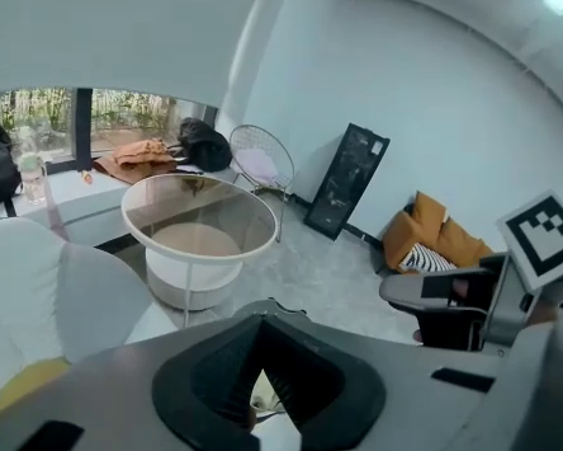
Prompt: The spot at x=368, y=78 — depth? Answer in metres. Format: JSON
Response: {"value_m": 1.6}

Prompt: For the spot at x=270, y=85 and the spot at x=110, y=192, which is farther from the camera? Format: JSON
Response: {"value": "spot at x=270, y=85"}

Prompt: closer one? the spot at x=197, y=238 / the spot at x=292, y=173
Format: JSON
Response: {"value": "spot at x=197, y=238"}

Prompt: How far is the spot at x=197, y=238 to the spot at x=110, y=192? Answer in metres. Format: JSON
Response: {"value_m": 0.5}

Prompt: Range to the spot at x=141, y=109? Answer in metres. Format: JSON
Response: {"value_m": 0.8}

